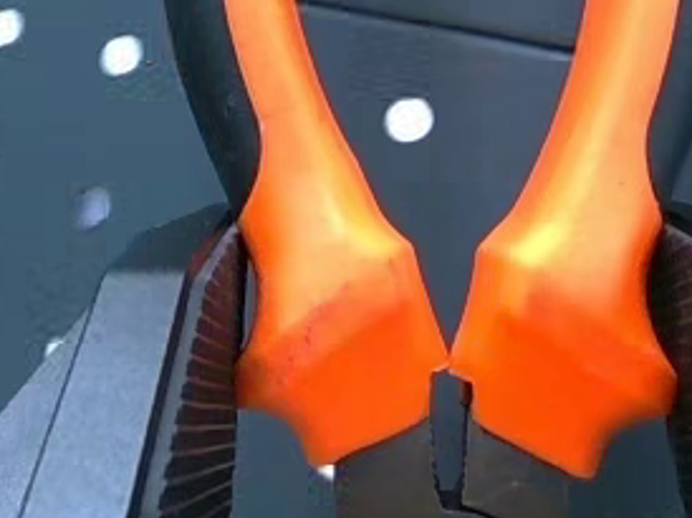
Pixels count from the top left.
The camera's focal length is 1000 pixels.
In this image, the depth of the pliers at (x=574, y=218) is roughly nine centimetres.
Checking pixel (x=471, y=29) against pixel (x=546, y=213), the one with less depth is pixel (x=546, y=213).
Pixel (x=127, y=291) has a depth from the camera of eight centimetres.
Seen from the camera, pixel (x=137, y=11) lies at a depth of fifteen centimetres.
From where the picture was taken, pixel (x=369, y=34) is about fourteen centimetres away.
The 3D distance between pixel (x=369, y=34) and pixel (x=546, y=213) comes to six centimetres.
